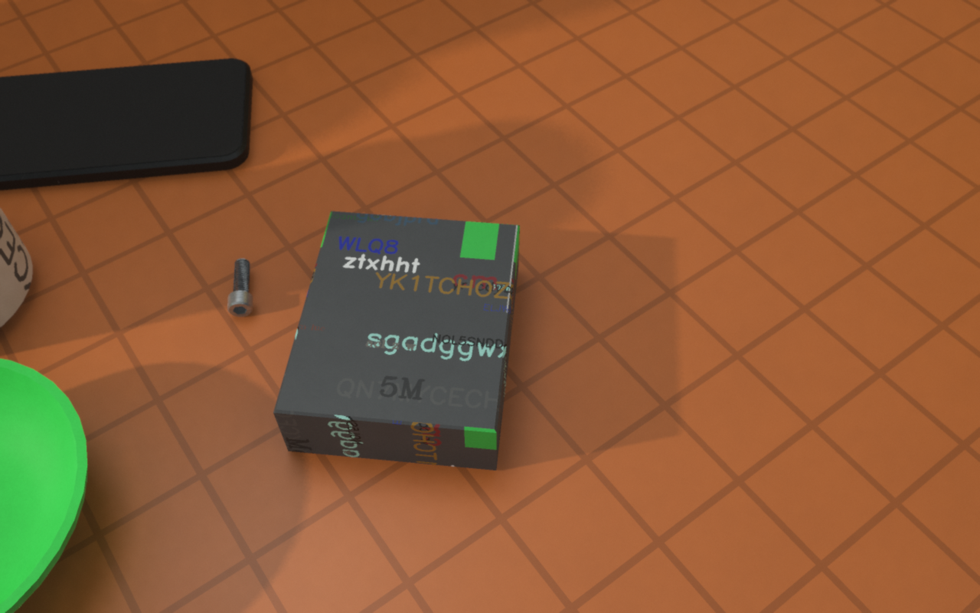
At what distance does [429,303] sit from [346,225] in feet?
0.159

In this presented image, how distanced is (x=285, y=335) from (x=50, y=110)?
16.7 centimetres

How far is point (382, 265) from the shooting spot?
12.62 inches

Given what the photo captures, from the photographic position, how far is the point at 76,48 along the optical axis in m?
0.439

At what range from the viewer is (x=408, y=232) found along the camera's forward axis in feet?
1.082

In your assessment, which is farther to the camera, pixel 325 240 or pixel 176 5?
pixel 176 5

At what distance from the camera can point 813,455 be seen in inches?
12.02

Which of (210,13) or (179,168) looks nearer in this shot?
(179,168)

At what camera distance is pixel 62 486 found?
28.8cm

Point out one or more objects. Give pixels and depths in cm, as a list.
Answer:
- box [403,342]: 30.1 cm

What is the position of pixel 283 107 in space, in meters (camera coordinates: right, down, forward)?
(-0.095, -0.092, 0.413)

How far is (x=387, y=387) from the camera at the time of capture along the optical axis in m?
0.290

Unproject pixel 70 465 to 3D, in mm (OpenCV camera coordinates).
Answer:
(-134, 51, 286)

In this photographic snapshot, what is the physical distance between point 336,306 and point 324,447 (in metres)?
0.048

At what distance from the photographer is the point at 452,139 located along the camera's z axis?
40.0 centimetres

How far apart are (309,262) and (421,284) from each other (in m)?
0.064

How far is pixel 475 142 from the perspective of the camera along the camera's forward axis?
1.307 ft

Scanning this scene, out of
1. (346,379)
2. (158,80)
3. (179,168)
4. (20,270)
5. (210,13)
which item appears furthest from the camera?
(210,13)
